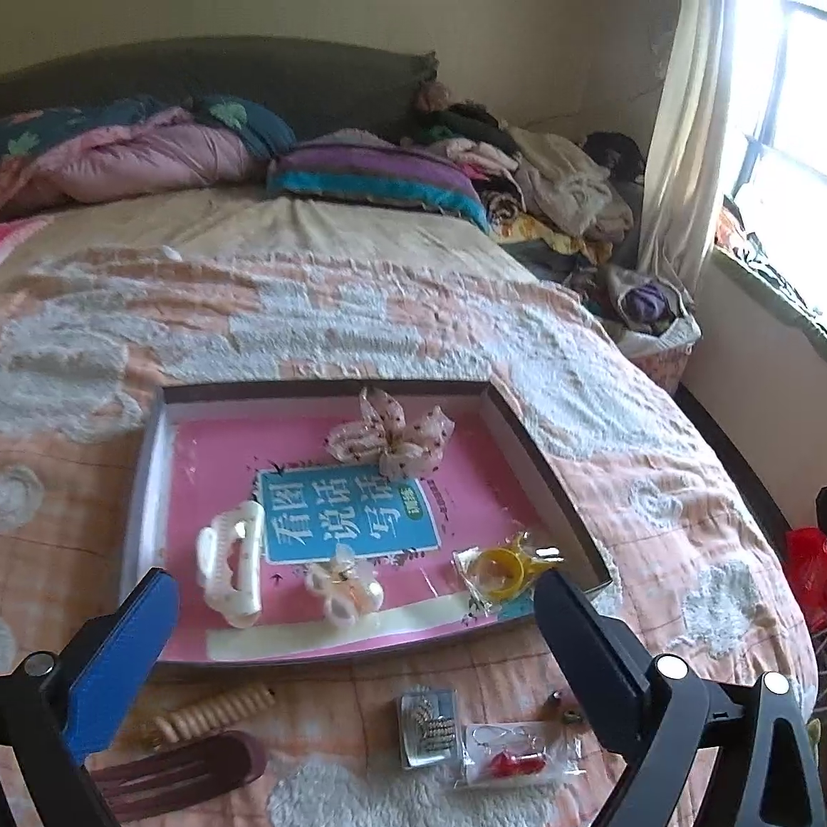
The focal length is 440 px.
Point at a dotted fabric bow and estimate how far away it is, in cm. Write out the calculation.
Position in the image: (390, 435)
Edge pixels: (350, 421), (443, 452)
Span in the image = sqrt((443 - 350)**2 + (452 - 421)**2) = 98 px
Physical span ~ 7.4 cm
Depth = focal length * physical span / span in the image = 440 * 7.4 / 98 = 33.2 cm
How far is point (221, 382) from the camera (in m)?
0.345
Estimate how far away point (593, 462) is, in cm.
39.7
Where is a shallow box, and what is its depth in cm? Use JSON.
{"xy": [540, 464], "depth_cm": 33.5}
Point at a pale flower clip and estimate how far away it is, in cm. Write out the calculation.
Position in the image: (344, 588)
Edge pixels: (328, 560), (363, 616)
Span in the image = sqrt((363 - 328)**2 + (616 - 560)**2) = 66 px
Physical span ~ 3.8 cm
Depth = focal length * physical span / span in the image = 440 * 3.8 / 66 = 25.3 cm
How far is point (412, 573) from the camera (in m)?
0.283
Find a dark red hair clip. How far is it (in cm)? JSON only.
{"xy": [184, 773], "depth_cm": 16.8}
